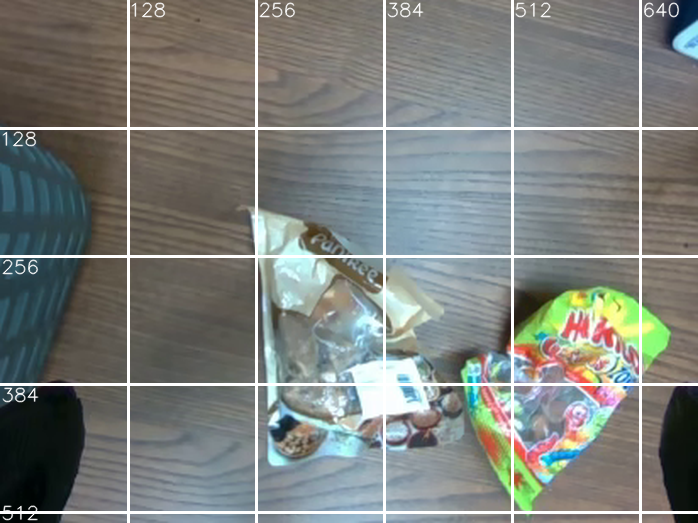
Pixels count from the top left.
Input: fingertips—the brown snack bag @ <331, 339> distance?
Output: 12 in.
